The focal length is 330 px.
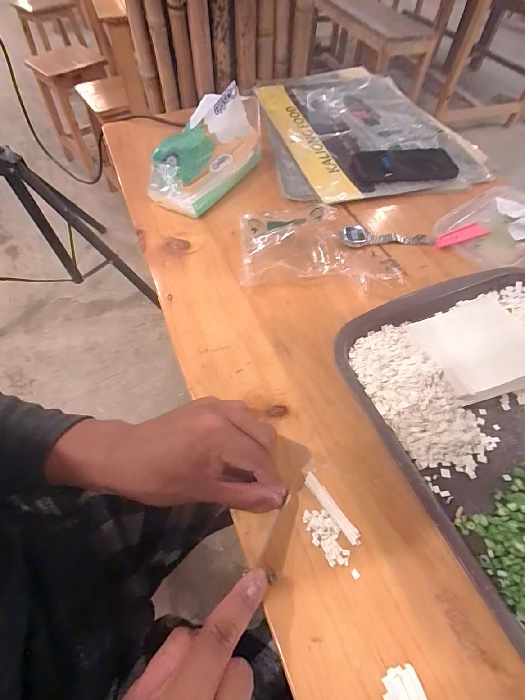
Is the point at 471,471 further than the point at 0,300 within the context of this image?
No

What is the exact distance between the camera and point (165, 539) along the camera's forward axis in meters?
0.43

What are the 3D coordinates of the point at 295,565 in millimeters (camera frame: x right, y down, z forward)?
(26, 166, 257)

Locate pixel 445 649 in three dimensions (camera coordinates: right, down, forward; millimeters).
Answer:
(126, 206, 230)

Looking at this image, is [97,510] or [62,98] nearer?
[97,510]

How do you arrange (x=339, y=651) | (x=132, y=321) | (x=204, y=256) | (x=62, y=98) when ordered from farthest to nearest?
(x=62, y=98) > (x=132, y=321) > (x=204, y=256) > (x=339, y=651)

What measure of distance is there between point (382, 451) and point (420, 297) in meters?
0.19

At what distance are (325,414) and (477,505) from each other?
142 mm

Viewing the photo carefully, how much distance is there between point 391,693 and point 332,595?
0.06 metres

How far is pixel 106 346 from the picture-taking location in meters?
1.28

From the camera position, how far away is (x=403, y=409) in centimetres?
30.1

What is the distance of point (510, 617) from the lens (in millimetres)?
234

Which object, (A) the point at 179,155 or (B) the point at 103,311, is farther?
(B) the point at 103,311

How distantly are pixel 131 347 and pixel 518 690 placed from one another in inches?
50.41

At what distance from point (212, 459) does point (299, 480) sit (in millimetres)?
91

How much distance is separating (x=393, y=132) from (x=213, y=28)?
44.3cm

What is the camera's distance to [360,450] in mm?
309

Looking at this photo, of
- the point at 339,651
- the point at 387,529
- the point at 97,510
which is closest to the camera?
the point at 339,651

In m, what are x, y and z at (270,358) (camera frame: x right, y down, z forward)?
(0.009, 0.009, 0.362)

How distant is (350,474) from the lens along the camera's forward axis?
298 millimetres

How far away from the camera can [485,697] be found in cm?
21.8

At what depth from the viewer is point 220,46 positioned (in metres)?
0.71

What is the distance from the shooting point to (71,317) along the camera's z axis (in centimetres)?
137.3
